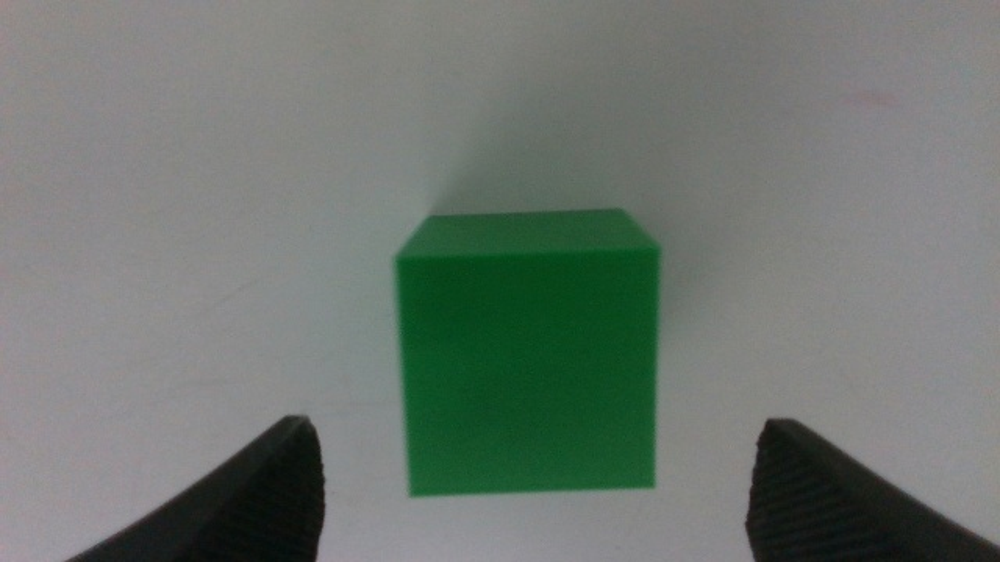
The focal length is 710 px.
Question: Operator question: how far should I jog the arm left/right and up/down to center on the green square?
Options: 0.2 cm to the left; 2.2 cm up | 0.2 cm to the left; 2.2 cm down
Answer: 0.2 cm to the left; 2.2 cm up

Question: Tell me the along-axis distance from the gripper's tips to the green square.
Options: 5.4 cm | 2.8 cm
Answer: 2.8 cm

